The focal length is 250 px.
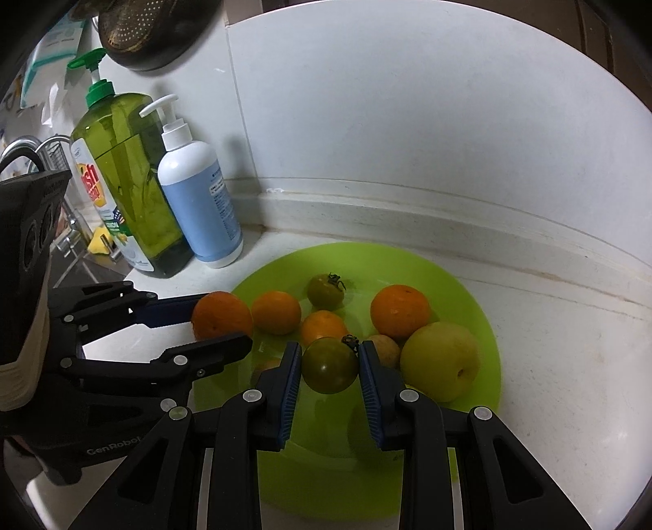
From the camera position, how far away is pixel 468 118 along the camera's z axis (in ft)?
0.50

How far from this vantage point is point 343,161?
224 millimetres

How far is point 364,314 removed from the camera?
0.20 meters

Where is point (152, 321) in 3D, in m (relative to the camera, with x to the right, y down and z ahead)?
(-0.114, 0.026, 0.131)

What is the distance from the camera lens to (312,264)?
22.6 centimetres

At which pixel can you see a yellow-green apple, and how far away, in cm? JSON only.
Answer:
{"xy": [440, 360], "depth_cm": 12.2}

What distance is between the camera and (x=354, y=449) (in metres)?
0.13

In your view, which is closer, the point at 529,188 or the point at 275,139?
the point at 529,188

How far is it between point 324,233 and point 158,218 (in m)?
0.19

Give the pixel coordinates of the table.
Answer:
(550, 366)

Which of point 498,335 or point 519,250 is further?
point 519,250

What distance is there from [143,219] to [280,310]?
179mm

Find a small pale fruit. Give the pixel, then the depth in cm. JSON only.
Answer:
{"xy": [385, 351], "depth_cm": 15.0}

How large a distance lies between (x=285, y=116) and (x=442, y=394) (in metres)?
0.26

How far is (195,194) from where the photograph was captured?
0.623 ft

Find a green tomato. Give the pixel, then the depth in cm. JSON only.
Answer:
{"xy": [330, 365], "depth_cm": 10.9}

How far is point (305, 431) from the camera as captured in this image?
14.1 cm

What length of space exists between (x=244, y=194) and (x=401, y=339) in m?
0.24

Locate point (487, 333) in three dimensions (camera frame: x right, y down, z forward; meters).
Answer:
(0.117, 0.040, 0.157)

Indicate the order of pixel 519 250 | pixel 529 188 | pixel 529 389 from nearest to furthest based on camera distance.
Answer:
1. pixel 529 389
2. pixel 529 188
3. pixel 519 250

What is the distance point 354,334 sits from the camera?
188mm
